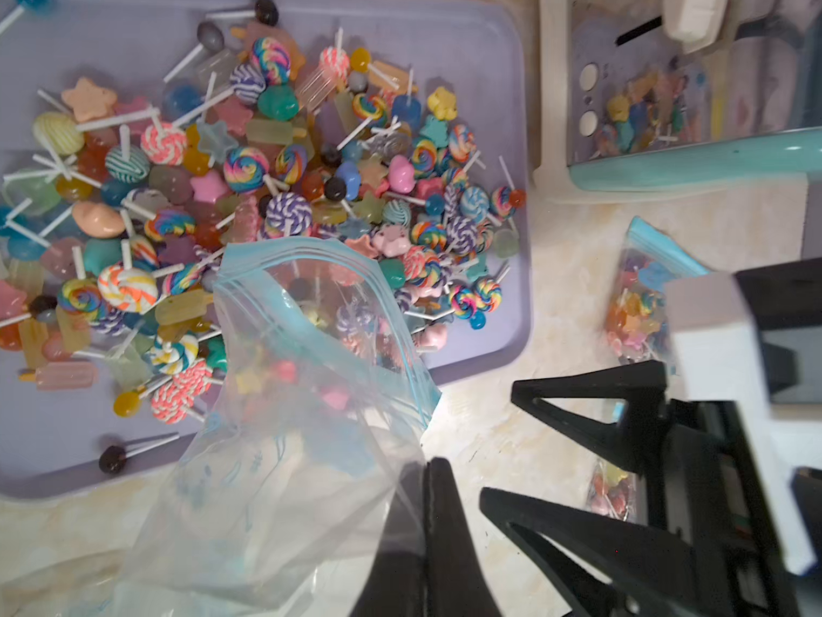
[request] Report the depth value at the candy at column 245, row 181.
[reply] 21.4 centimeters, roughly.
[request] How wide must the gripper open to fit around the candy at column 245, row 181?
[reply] The candy at column 245, row 181: about 2.6 centimeters.
